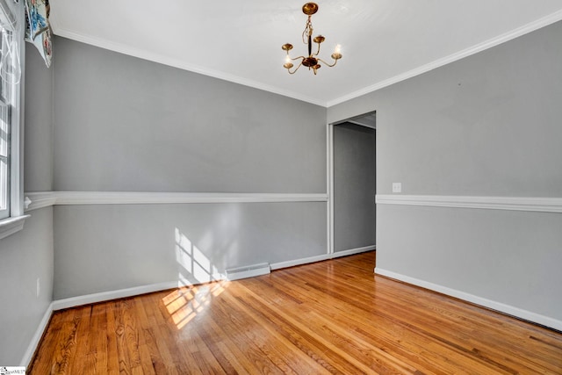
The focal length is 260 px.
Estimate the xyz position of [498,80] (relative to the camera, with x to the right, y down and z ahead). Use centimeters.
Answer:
(204, -100, 243)

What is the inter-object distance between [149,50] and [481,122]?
134 inches

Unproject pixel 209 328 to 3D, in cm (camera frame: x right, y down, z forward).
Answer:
(-57, 112, 206)

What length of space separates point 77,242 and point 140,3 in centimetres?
212

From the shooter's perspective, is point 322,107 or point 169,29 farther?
point 322,107

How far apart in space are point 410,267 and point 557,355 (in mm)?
1387

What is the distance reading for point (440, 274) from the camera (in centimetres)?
281

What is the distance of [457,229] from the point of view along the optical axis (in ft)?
8.87

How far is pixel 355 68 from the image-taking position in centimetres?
303

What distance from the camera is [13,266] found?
1.42 metres

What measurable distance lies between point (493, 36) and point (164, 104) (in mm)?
3296

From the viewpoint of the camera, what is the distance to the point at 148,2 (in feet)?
6.57

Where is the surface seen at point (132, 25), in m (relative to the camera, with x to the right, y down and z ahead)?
(-1.32, -1.43, 2.30)

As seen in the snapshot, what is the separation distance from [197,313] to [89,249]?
3.91 feet

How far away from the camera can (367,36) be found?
241cm

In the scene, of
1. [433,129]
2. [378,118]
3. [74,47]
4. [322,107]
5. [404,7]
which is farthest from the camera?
[322,107]

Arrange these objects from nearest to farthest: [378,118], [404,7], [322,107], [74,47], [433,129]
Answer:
[404,7] → [74,47] → [433,129] → [378,118] → [322,107]

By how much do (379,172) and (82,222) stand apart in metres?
3.37

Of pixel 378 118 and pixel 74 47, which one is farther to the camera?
pixel 378 118

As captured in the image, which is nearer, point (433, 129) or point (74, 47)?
point (74, 47)

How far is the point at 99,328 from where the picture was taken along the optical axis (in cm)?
206

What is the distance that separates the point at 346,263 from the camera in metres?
3.96

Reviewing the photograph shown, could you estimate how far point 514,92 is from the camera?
2338mm
